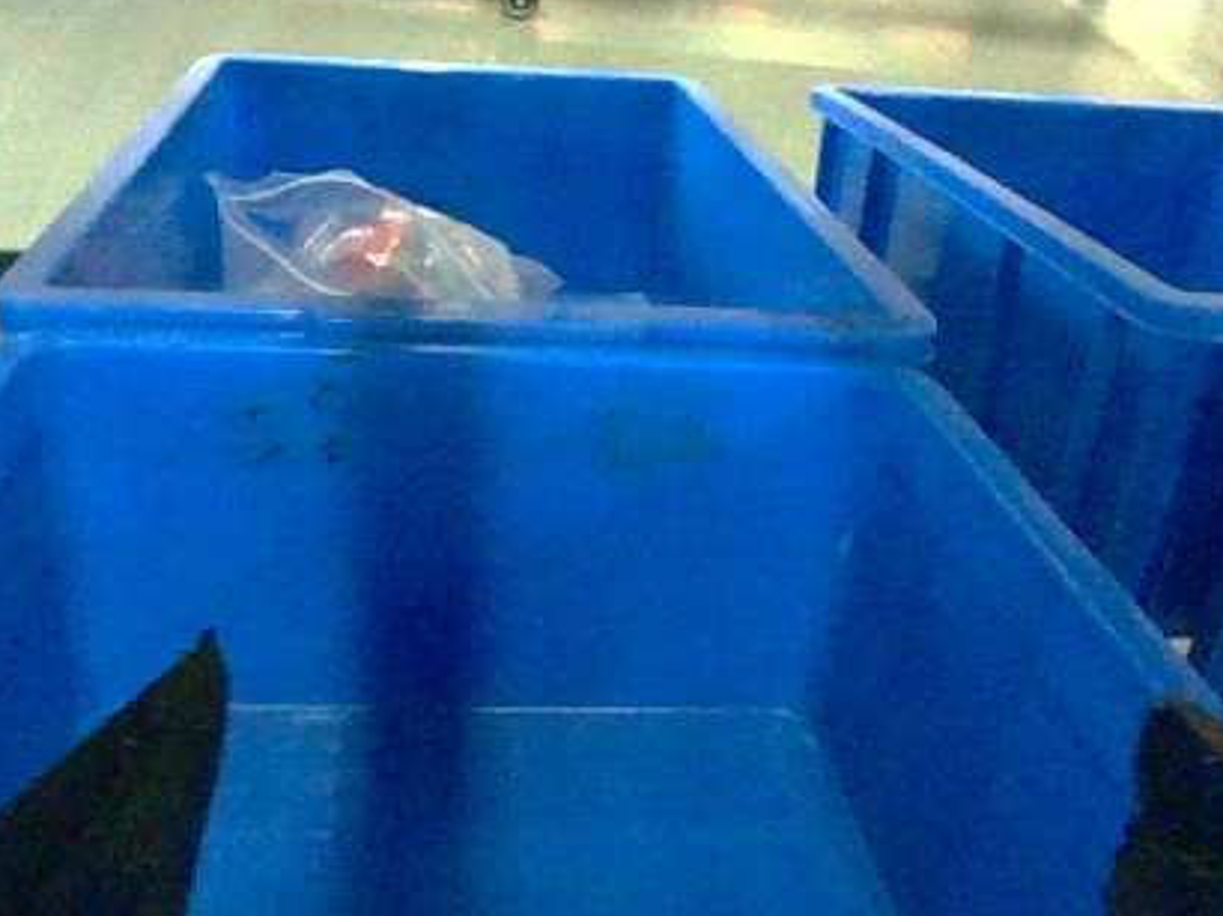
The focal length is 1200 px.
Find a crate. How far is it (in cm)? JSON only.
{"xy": [678, 234], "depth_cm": 80.4}
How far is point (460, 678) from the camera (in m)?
0.468
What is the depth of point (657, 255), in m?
0.853
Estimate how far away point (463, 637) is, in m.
0.460
